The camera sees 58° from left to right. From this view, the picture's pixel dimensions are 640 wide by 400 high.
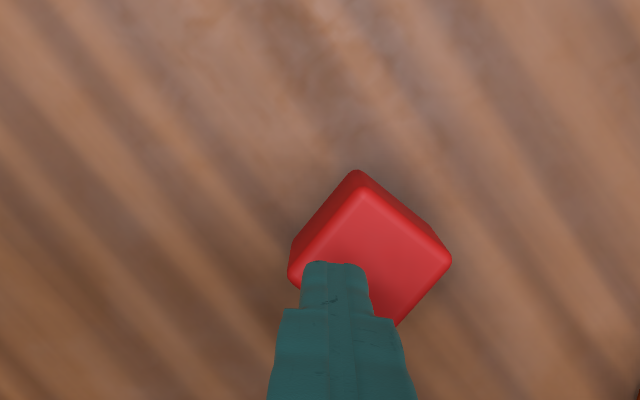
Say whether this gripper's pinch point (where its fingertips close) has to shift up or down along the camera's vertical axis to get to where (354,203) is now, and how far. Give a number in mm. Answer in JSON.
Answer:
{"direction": "up", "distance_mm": 32}

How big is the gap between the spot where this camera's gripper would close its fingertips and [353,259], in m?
0.06

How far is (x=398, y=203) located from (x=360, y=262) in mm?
47

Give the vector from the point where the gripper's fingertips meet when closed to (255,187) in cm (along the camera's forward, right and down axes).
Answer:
(11.6, -4.0, -4.1)

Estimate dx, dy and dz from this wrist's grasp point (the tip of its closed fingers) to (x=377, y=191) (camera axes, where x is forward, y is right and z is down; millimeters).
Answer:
(69, 23, -38)

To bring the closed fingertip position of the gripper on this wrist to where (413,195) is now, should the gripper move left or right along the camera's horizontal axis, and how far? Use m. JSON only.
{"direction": "right", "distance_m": 0.049}

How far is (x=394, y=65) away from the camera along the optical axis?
0.31 metres

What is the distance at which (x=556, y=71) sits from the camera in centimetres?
30.8

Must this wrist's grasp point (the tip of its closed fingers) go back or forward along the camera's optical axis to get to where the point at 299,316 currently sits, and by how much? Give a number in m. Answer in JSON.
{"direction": "back", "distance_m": 0.052}

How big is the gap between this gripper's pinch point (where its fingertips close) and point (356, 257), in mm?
64

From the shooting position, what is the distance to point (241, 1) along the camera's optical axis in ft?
0.99

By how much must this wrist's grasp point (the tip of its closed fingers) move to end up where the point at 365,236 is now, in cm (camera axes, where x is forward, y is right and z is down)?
(6.0, 1.7, -1.7)

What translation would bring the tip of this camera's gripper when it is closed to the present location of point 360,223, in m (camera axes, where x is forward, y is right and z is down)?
(0.059, 0.015, -0.023)

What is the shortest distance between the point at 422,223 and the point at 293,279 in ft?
0.25

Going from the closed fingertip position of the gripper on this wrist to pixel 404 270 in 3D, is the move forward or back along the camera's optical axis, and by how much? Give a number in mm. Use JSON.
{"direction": "forward", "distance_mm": 64}

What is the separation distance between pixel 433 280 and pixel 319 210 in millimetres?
75

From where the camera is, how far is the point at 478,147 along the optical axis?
31.7cm

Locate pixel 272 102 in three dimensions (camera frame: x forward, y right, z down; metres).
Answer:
(0.312, -0.026, -0.053)

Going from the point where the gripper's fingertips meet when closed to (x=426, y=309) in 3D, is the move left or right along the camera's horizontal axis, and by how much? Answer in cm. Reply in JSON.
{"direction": "right", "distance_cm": 5.9}

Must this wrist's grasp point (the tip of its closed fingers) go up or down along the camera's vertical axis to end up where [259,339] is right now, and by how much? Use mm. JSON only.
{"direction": "down", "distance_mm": 49}
